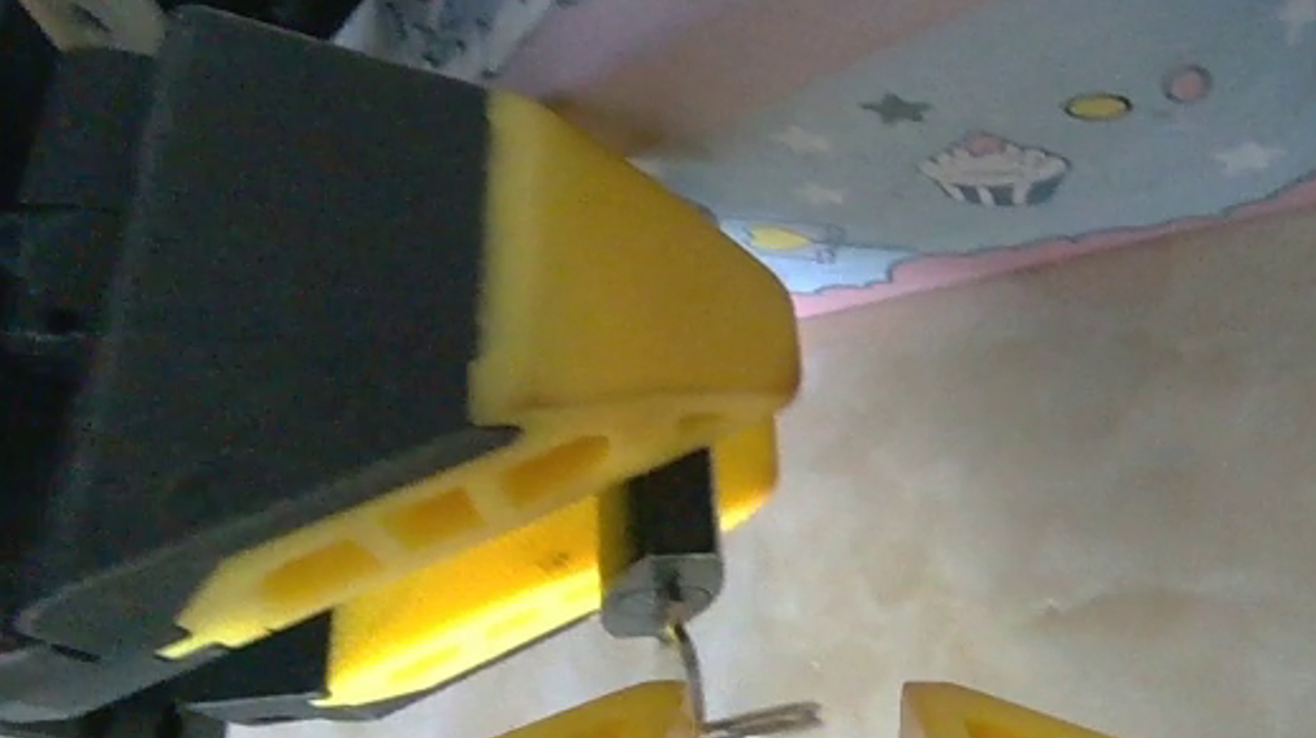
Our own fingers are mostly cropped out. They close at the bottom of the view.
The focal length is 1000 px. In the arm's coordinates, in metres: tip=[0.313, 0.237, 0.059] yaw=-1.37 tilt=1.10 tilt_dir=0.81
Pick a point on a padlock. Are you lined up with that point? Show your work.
Padlock: pixel (660, 543)
Where the gripper would land, going straight down: (1088, 732)
Error right in the picture ≈ -0.018 m
Error up in the picture ≈ 0.020 m
Picture right, in the arm's axes = (cos(yaw), sin(yaw)) = (cos(-1.37), sin(-1.37)) = (0.199, -0.980)
Picture up, in the arm's axes = (-sin(yaw), cos(yaw)) = (0.980, 0.199)
Move = error right * picture right + error up * picture up = -0.018 * (0.199, -0.980) + 0.020 * (0.980, 0.199) = (0.016, 0.022) m
Goal = tip + move = (0.313, 0.237) + (0.016, 0.022) = (0.329, 0.259) m
Distance to move = sqrt(0.016^2 + 0.022^2) = 0.027 m
Lined up (within 0.02 m)? 0.027 >= 0.02, so no
